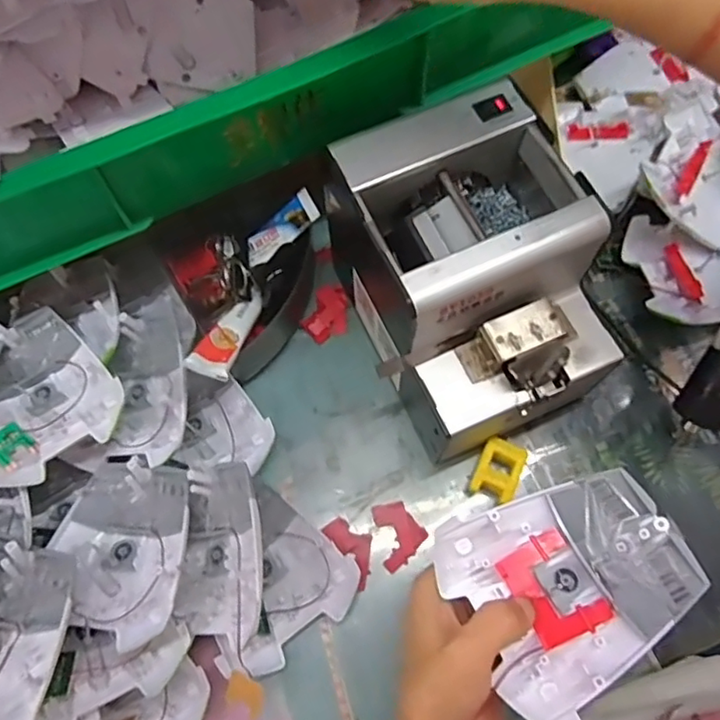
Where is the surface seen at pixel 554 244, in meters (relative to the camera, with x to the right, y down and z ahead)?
(0.106, -0.062, 0.329)

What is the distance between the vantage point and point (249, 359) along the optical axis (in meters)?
0.45

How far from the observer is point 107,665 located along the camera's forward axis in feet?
1.13

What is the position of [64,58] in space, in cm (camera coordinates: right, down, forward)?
(-17.3, -17.6, 35.1)

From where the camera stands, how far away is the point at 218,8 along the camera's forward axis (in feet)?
1.21

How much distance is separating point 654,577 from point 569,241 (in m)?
0.18

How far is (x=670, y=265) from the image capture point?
0.47 meters

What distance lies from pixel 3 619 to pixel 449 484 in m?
0.29

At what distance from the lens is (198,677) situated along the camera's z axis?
0.36 m

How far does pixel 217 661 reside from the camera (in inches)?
14.06

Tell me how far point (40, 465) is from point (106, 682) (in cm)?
13.7

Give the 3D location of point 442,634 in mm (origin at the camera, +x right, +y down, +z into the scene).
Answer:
(40, 135, 290)

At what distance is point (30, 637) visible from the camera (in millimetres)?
318

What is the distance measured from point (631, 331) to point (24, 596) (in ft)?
1.47

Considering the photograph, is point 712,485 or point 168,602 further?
point 712,485

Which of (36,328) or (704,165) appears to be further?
(704,165)

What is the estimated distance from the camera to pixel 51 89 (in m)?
0.34

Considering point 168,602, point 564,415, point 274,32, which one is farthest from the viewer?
point 564,415

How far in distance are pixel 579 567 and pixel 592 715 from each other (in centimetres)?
12.0

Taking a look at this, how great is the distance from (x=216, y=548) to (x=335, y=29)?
1.099ft

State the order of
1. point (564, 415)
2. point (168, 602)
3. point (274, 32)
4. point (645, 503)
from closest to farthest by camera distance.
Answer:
point (645, 503)
point (168, 602)
point (274, 32)
point (564, 415)

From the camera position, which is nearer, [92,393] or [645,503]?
[645,503]

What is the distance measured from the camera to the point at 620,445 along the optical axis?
0.43m
